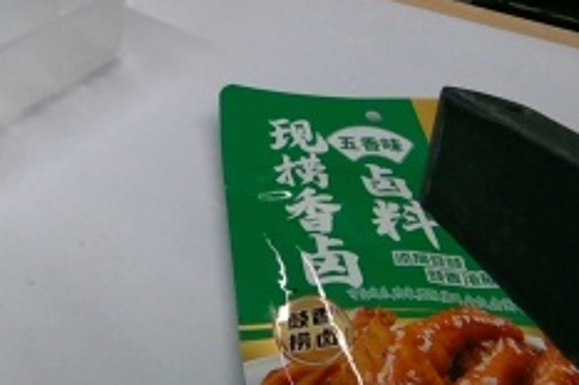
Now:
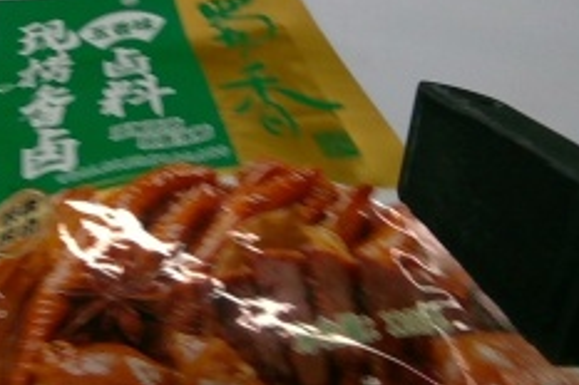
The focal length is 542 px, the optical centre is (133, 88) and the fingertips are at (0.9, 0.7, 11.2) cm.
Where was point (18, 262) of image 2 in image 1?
[322, 372]
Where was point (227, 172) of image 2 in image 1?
[531, 331]
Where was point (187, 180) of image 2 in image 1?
[487, 328]
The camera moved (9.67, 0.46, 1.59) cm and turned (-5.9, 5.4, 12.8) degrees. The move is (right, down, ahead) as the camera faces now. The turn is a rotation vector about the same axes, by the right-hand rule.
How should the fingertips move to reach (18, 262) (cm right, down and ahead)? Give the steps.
Match in image 1: (322, 372)
Lens distortion: small
Without the rotation = (322, 372) rotated by (5.9, -5.4, -12.8) degrees = (308, 258)
Disparity in x = 308 - 18 = 290 px
Pixels from centre = 308 - 133 = 175 px
Depth = (focal length * move right - pixels from centre * move ahead) / disparity = (542 * 9.67 - 175 * 1.59) / 290 = (5241.14 - 278.25) / 290 = 4962.89 / 290 = 17.1 cm
Right of the camera = (x - centre x) * depth / focal length = (18 - 133) * 17.1 / 542 = -3.6 cm
Down from the camera = (y - centre y) * depth / focal length = (262 - 88) * 17.1 / 542 = 5.5 cm
Offset = (right, down, depth) - fingertips = (-3.6, 5.5, 17.1) - (0.9, 0.7, 11.2) = (-4.5, 4.8, 5.9) cm
Between the fingers? no
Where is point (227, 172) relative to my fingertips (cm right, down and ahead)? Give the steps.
Match in image 1: (531, 331)
Lens distortion: small
Without the rotation = (531, 331) rotated by (5.9, -5.4, -12.8) degrees = (480, 176)
Disparity in x = 480 - 227 = 253 px
Pixels from centre = 480 - 133 = 347 px
Depth = (focal length * move right - pixels from centre * move ahead) / disparity = (542 * 9.67 - 347 * 1.59) / 253 = (5241.14 - 551.73) / 253 = 4689.41 / 253 = 18.5 cm
Right of the camera = (x - centre x) * depth / focal length = (227 - 133) * 18.5 / 542 = 3.2 cm
Down from the camera = (y - centre y) * depth / focal length = (172 - 88) * 18.5 / 542 = 2.9 cm
Offset = (right, down, depth) - fingertips = (3.2, 2.9, 18.5) - (0.9, 0.7, 11.2) = (2.3, 2.2, 7.3) cm
Between the fingers? no
